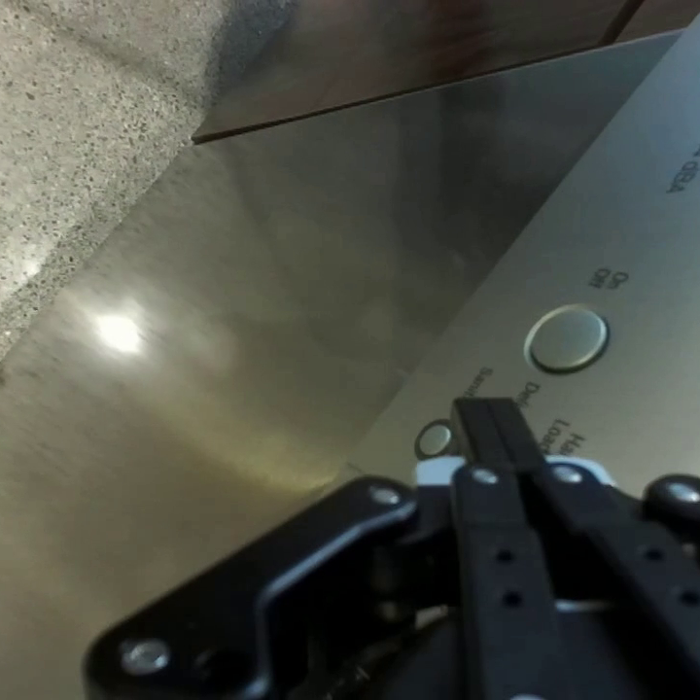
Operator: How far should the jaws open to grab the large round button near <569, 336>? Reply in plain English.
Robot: It measures about 2.2 cm.
